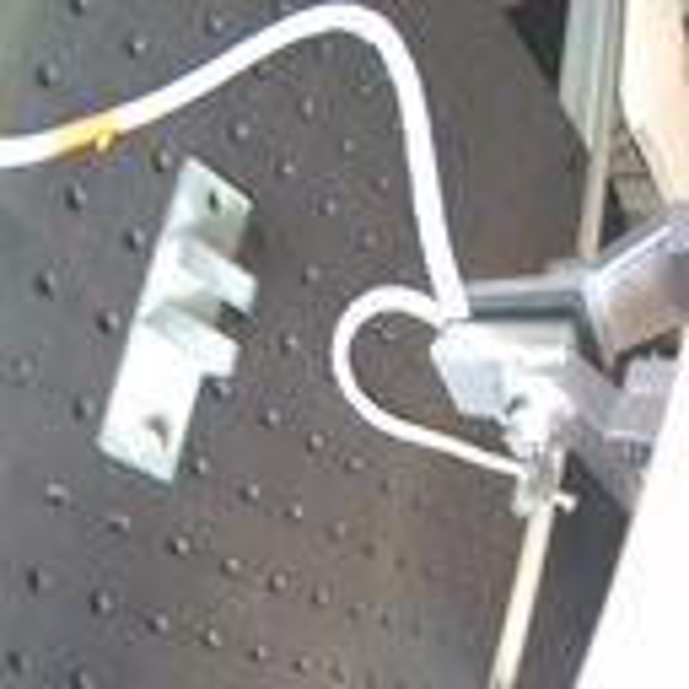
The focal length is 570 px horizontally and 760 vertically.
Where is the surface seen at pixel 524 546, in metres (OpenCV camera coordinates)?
(0.126, 0.102, 0.372)

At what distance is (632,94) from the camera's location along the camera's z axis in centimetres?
45.3

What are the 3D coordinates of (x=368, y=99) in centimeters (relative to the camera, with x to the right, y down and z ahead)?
(1.4, -9.2, 27.2)

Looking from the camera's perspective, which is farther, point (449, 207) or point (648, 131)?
point (648, 131)

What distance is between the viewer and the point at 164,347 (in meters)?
0.21

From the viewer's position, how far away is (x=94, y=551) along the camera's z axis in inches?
7.65

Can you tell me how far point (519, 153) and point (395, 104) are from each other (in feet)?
0.37

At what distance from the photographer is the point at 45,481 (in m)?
0.18

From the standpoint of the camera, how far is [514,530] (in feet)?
1.19

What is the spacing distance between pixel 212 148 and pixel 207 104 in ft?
0.04

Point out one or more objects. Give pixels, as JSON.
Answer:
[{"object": "cable", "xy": [341, 352]}]

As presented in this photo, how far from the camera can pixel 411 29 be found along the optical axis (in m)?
0.29

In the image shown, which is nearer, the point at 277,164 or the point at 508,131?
the point at 277,164

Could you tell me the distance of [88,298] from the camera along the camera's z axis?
19.2 cm

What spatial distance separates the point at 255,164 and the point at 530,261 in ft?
0.68

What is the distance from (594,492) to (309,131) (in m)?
0.33

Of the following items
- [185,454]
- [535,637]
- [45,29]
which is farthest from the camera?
[535,637]

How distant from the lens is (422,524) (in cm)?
30.4
